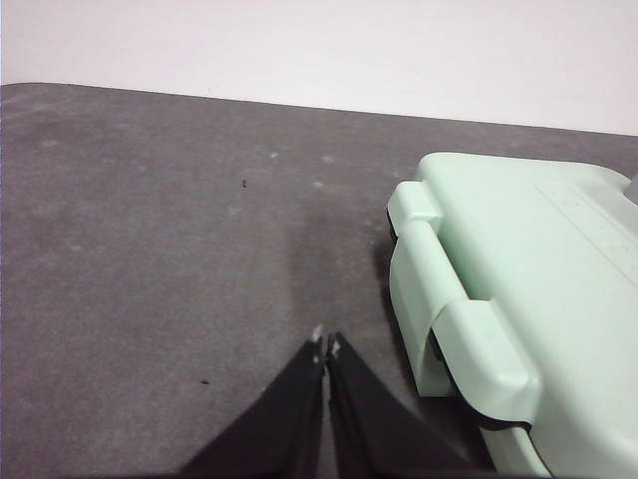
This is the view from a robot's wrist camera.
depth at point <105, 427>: 220 millimeters.
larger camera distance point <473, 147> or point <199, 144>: Point <473, 147>.
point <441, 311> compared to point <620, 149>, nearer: Point <441, 311>.
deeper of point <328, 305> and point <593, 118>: Point <593, 118>.
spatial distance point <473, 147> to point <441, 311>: 459 millimeters.
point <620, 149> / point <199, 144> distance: 609 millimeters.
